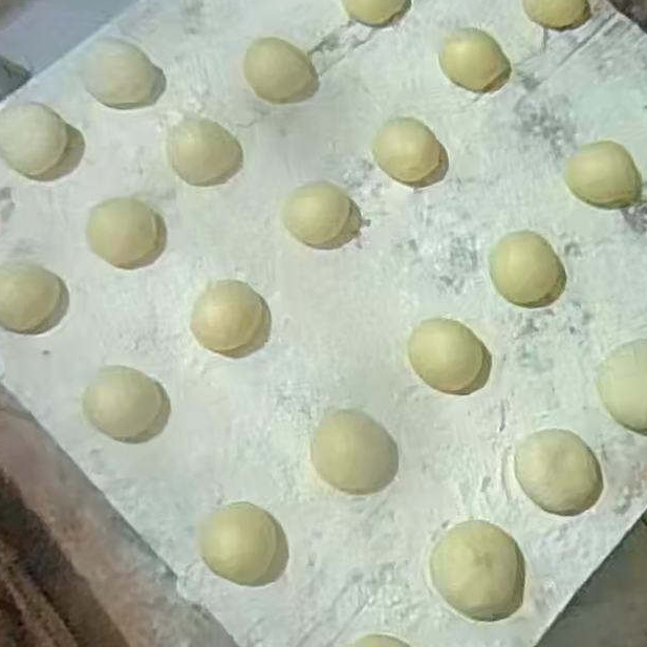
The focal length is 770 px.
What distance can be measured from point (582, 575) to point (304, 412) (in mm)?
225

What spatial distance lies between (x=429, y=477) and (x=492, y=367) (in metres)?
0.094

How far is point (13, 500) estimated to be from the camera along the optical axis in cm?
56.3

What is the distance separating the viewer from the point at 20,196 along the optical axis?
62.2cm

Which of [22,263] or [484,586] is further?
[22,263]

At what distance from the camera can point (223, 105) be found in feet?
2.102

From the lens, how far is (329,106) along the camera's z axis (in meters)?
0.636

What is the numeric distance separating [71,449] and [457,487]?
27.6 cm

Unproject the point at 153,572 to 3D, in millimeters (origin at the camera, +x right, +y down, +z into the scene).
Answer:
(-116, 171, 547)

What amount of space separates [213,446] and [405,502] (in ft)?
0.469

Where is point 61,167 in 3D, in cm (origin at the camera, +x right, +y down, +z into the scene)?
(-20.9, -12.6, 63.0)

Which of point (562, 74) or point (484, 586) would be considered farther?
point (562, 74)

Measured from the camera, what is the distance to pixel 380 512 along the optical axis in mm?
545

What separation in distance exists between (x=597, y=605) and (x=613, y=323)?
36.81 inches

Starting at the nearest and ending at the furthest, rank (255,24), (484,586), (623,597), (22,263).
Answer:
(484,586), (22,263), (255,24), (623,597)

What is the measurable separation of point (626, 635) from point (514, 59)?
42.61 inches

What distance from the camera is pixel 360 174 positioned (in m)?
0.613

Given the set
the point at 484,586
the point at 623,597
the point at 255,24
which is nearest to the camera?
the point at 484,586

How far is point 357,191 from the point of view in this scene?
609mm

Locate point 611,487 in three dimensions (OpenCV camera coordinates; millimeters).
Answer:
(208, 118, 548)

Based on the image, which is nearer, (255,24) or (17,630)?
(17,630)

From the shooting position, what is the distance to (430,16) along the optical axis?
2.177 ft

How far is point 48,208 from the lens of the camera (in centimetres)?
61.9
